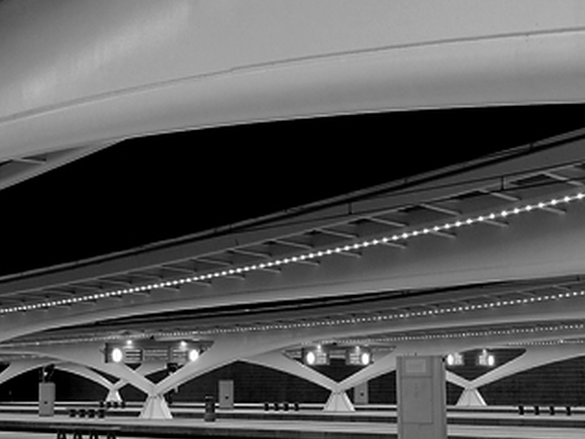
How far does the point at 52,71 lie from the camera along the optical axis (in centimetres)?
746

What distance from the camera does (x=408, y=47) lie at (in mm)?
5951

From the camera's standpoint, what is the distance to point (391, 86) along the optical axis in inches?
242

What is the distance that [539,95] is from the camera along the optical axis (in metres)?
5.97

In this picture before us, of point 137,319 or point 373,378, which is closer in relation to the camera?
point 137,319

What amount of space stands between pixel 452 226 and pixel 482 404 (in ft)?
144

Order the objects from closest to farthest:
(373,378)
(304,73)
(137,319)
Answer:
(304,73), (137,319), (373,378)

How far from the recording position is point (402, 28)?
5.98 m

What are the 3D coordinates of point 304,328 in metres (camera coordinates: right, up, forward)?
(0.40, -4.12, 45.21)

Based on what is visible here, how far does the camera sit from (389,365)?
64.4 meters

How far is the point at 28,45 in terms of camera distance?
7.67m

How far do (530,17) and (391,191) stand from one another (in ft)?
37.8

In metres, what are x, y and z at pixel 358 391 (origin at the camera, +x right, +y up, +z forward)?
(3.80, -10.19, 71.42)

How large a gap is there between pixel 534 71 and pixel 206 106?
1876 mm

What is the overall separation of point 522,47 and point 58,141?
3404mm

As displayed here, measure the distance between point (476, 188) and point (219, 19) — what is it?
33.9 feet

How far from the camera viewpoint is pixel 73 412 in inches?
2696

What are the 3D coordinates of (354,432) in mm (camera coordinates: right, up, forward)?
(1969, -6936, 39316)

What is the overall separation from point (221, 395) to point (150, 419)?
35.7 ft

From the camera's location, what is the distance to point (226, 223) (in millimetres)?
17431

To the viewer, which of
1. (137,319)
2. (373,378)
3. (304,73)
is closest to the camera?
(304,73)

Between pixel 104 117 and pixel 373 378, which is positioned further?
pixel 373 378
